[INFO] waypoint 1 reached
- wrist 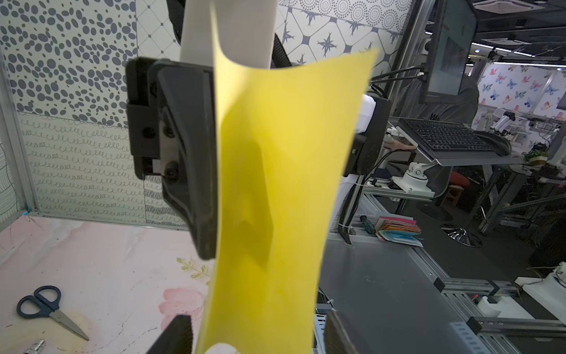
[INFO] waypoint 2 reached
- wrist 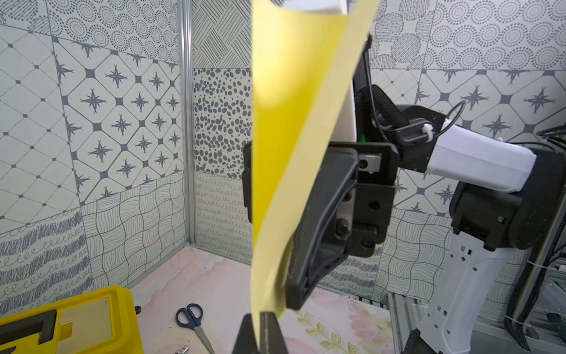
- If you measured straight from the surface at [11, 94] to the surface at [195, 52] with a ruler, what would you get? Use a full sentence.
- Measured in 3D, the distance from the surface at [11, 94] to the surface at [195, 52] is 0.525 metres.
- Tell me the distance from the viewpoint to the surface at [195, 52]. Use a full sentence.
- Relative to the camera, the surface at [195, 52] sits at a depth of 0.823 metres.
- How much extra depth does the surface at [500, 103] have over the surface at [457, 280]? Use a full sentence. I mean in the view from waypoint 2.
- The range offset of the surface at [500, 103] beyond the surface at [457, 280] is 0.216 metres.
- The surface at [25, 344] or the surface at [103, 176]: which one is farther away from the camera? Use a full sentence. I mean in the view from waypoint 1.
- Between the surface at [103, 176] and the surface at [25, 344], the one that lies farther from the camera is the surface at [103, 176].
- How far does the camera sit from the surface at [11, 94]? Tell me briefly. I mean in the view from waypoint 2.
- The surface at [11, 94] is at a depth of 0.404 metres.
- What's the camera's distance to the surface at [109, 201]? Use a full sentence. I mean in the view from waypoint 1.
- The surface at [109, 201] appears at a camera distance of 0.747 metres.
